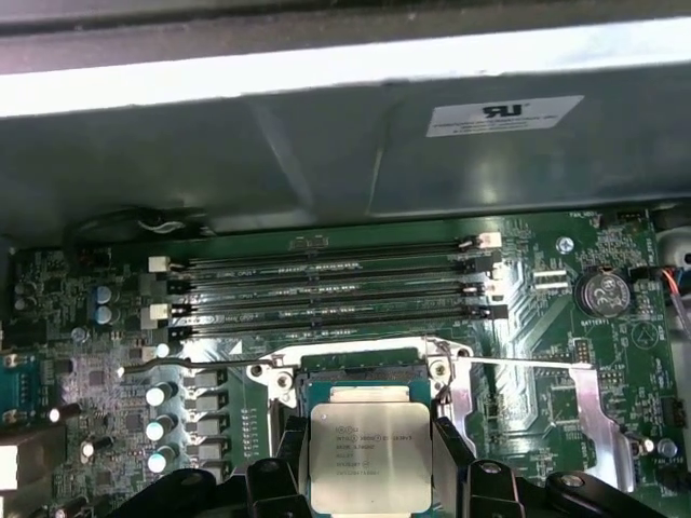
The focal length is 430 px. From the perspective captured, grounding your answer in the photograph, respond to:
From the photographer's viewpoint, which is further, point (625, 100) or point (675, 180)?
point (675, 180)

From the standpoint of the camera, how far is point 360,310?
19.5 cm

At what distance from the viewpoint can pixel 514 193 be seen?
17.0cm

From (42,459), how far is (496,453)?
0.646ft

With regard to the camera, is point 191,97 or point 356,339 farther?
point 356,339

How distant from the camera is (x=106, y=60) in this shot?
0.170ft

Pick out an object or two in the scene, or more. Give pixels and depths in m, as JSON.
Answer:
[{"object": "cpu", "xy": [369, 459], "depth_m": 0.148}, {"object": "coin battery", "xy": [608, 292], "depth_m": 0.190}]

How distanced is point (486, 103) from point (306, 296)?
0.129 metres

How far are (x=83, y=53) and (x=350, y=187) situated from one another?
9.6cm

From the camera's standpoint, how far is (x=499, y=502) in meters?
0.094

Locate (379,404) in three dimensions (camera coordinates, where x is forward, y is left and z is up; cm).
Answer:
(15.1, -1.2, -5.0)

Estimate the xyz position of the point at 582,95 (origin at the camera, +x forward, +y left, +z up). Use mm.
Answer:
(85, -47, 34)

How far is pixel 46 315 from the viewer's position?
199mm

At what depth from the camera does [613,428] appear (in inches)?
5.35

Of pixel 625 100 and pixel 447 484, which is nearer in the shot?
pixel 625 100

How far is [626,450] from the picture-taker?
13.2 centimetres

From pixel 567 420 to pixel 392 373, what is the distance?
8.3 centimetres

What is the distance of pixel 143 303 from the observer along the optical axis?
7.81 inches
